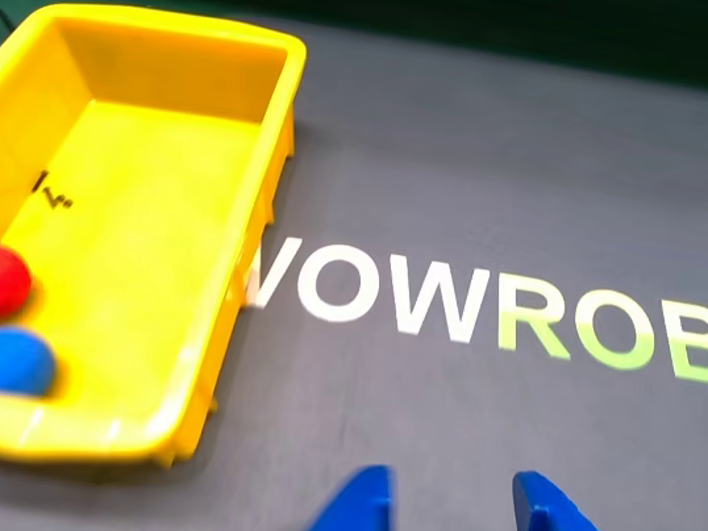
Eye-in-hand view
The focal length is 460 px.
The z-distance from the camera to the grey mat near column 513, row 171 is 29.6 centimeters.
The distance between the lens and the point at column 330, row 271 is 25.6 centimeters.
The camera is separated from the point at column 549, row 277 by 25.6 centimeters.
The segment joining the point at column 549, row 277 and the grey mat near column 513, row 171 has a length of 8.0 centimeters.
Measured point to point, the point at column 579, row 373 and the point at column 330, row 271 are 14.1 centimeters apart.
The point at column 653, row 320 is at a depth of 24.5 centimeters.
